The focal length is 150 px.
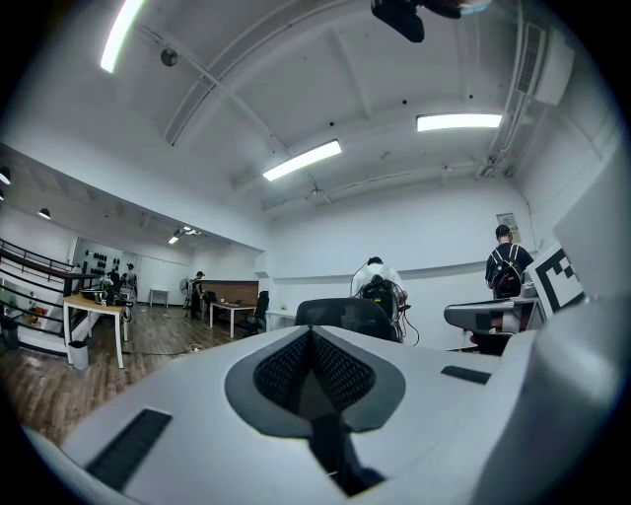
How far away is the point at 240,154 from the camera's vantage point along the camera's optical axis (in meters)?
2.218

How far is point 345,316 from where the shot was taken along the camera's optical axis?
1.552ft

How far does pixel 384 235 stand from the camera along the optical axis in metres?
2.556

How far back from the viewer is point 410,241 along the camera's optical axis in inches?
91.31

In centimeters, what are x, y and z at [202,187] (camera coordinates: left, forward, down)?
(205.5, 225.0, -119.8)

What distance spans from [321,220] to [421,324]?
275.8 cm

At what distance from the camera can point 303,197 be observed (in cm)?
304.0

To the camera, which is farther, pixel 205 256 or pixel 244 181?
pixel 205 256

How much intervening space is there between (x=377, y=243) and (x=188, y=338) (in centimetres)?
434.9

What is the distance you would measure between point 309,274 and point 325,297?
58.5cm

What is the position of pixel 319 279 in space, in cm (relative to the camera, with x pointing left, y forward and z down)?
(-12.9, 303.9, 56.3)

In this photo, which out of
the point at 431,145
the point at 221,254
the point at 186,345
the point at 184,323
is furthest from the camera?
the point at 221,254

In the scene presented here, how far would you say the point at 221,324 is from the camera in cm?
389.9

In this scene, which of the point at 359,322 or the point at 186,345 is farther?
the point at 186,345

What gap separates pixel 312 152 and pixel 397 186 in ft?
6.253

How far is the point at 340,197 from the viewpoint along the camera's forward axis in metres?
3.064

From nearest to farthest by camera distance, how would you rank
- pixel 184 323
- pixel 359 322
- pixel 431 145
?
pixel 359 322
pixel 431 145
pixel 184 323

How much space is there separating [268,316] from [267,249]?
1620mm

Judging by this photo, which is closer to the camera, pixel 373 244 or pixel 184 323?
pixel 373 244

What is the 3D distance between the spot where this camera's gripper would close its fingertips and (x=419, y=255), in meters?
2.752

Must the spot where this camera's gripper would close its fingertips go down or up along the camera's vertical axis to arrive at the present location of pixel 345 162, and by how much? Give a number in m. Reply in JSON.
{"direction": "up", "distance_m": 1.664}

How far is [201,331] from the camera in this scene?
2.945 m

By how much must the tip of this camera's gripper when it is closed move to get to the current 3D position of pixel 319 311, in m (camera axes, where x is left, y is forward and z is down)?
(-0.012, 0.350, 0.136)

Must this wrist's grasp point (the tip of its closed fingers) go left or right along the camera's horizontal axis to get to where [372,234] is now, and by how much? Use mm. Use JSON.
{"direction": "right", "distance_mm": 1084}

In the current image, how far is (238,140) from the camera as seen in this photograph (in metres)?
1.946

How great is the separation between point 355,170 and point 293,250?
2.134 meters

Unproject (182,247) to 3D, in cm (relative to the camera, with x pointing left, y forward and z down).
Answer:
(525.9, 484.9, -21.8)
